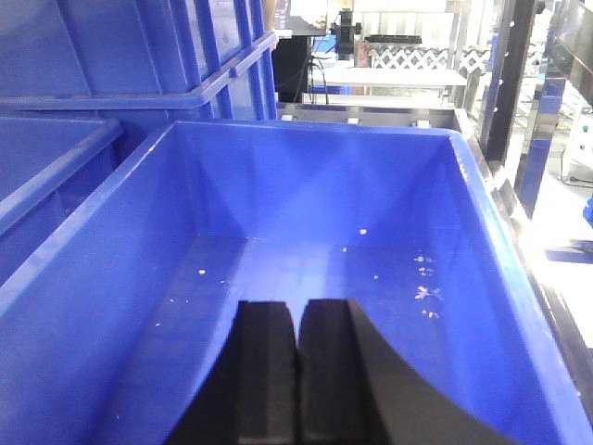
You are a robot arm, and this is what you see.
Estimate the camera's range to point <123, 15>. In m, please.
0.501 m
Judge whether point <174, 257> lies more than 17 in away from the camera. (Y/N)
Y
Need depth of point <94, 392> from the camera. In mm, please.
398 mm
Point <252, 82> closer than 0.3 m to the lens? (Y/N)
N
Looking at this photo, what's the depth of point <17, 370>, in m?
0.306 m
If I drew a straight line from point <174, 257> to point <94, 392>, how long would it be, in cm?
19.1 cm
